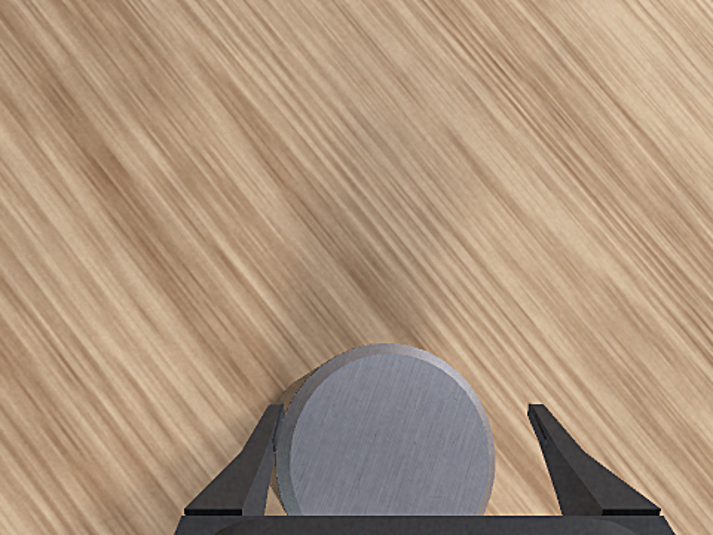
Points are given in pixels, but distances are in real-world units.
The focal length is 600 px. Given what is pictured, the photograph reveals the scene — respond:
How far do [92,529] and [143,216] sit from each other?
0.147 metres

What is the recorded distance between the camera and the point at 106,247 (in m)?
0.297

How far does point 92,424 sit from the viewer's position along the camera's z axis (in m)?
0.277

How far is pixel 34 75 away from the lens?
0.311 m

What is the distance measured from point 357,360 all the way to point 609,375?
200 mm

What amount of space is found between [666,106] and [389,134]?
0.631 ft

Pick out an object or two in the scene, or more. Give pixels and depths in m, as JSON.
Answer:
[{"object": "can", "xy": [383, 439], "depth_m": 0.192}]

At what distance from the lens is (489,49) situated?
0.372m

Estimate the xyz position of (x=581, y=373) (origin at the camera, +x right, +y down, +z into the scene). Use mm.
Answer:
(126, 59, 331)

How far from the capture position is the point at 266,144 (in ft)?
1.072

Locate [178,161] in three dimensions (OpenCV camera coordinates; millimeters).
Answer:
(-93, -56, 315)

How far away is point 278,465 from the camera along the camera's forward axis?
7.36 inches

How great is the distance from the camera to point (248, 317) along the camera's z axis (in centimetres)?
30.2

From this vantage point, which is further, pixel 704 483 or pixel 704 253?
pixel 704 253

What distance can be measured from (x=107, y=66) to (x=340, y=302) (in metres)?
0.177

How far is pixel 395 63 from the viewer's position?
0.356 m
